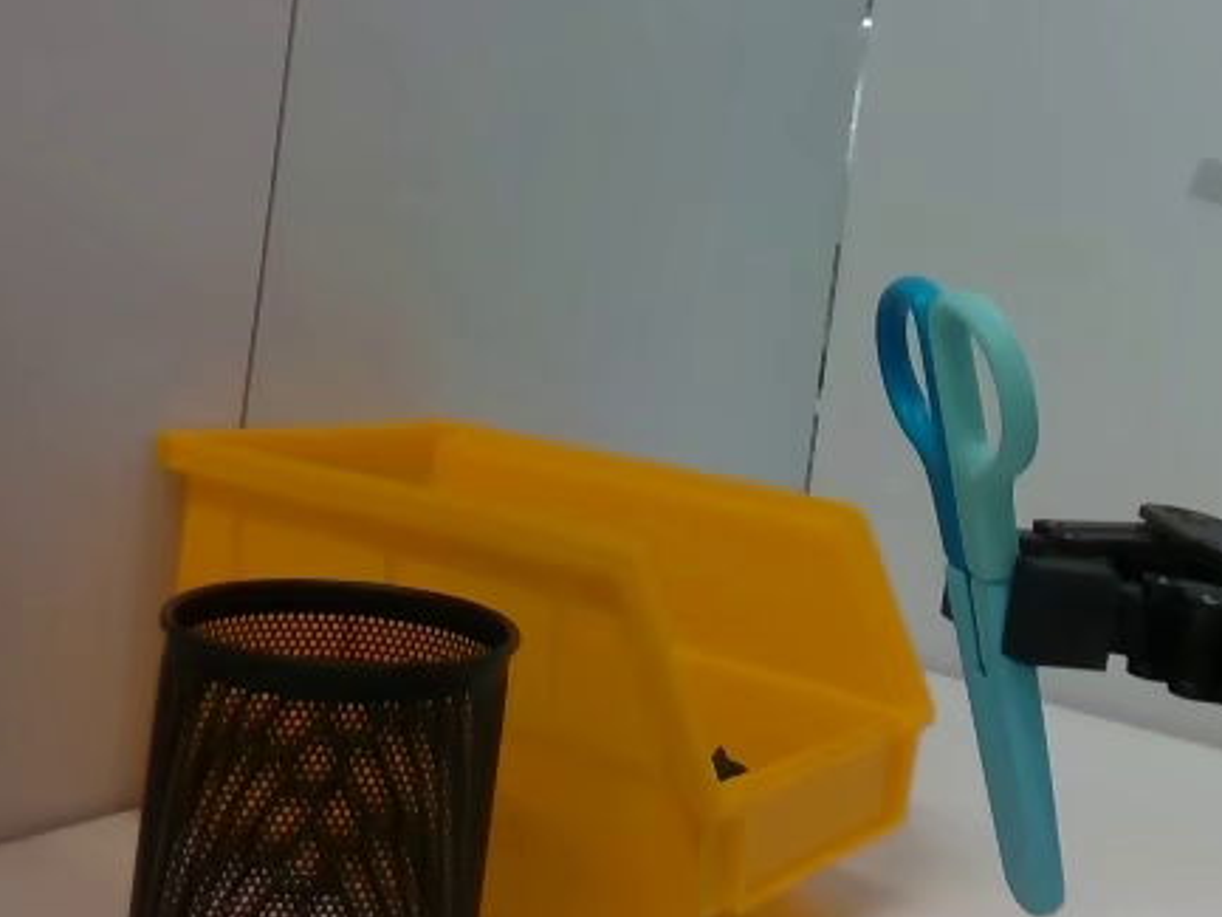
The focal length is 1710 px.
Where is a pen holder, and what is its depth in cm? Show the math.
Pixel: (328, 712)
Endpoints: (154, 744), (493, 780)
Span in the image = √((493 − 154)² + (780 − 744)²) = 341 px
Physical span ≈ 7.5 cm
Distance = focal length × physical span / span in the image = 1710 × 7.5 / 341 = 37.6 cm
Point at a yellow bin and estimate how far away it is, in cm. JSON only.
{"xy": [698, 613], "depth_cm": 59.5}
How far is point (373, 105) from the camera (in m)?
0.618
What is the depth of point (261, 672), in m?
0.366
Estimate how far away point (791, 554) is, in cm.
57.8
